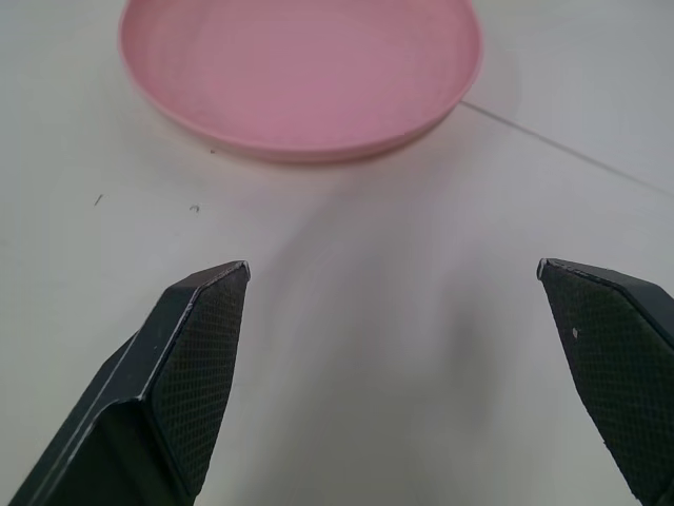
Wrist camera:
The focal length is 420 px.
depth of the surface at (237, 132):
8.1 inches
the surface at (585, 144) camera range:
9.3 inches
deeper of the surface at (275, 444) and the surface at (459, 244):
The surface at (459, 244)
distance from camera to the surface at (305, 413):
5.7 inches
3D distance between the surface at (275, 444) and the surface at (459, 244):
4.5 inches
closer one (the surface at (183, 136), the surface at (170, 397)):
The surface at (170, 397)
